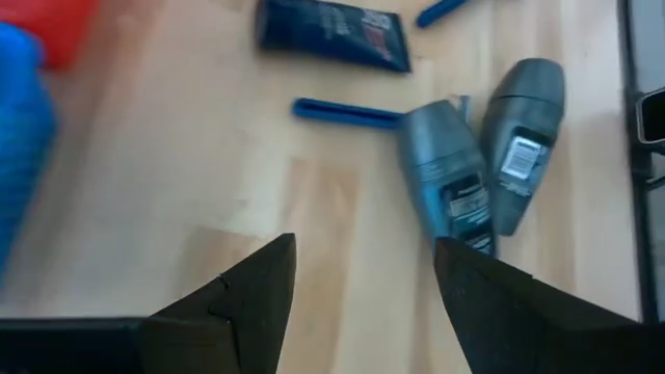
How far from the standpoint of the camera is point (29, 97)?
12.6 cm

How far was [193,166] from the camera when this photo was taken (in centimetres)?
18.1

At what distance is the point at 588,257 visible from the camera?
25.5 cm

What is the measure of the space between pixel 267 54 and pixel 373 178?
101 millimetres

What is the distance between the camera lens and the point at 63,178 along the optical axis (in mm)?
162

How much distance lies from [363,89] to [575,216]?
0.633 feet

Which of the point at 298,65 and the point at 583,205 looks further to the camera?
the point at 583,205

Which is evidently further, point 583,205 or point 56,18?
point 583,205

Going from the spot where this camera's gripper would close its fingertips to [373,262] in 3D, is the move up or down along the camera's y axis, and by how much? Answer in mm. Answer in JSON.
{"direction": "down", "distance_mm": 24}

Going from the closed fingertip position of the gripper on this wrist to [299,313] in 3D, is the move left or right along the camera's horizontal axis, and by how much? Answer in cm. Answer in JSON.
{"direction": "left", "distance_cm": 3.0}

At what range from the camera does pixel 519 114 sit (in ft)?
0.684

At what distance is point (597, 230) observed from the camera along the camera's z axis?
10.38 inches

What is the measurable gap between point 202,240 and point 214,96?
8.2cm

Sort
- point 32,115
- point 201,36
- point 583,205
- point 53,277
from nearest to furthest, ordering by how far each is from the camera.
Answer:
1. point 32,115
2. point 53,277
3. point 201,36
4. point 583,205

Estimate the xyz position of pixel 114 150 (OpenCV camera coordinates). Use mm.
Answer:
(-113, -21, 171)

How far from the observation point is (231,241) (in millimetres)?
180

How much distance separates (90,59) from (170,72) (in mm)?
39

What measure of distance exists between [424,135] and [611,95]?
24.2 centimetres

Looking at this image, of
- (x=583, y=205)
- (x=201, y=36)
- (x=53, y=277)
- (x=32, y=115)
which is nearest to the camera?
(x=32, y=115)

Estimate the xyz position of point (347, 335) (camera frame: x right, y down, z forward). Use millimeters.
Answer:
(7, 82, 190)

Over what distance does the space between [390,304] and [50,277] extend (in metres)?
0.173

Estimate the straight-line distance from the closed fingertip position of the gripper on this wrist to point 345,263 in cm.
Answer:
9.1

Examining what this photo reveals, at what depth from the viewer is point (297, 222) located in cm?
19.3

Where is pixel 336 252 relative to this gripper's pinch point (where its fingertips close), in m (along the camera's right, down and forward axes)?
(-0.010, 0.017, 0.087)

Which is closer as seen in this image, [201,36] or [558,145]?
[201,36]

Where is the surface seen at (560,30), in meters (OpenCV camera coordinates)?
(0.204, -0.145, 0.302)

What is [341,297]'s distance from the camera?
192mm
